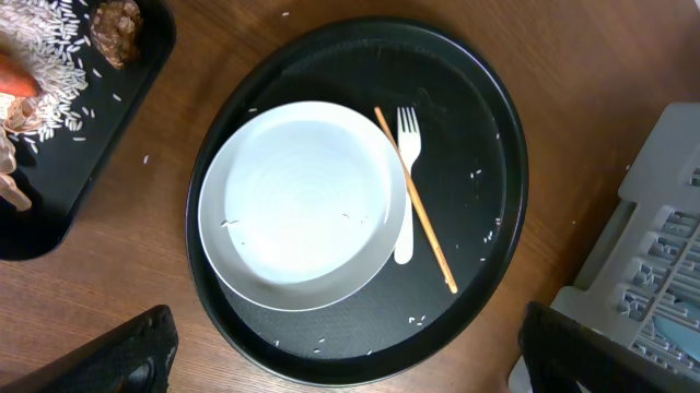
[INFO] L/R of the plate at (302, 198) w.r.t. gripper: left
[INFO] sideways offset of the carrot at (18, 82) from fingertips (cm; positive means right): -20.7
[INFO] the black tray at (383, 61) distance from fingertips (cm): 27.9
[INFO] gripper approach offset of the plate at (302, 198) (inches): 8.6
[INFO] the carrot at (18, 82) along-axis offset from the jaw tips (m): 0.156
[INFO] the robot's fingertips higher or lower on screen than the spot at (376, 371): higher
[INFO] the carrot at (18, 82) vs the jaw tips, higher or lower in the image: higher
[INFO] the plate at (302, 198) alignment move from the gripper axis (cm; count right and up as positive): (-4.5, -7.0)
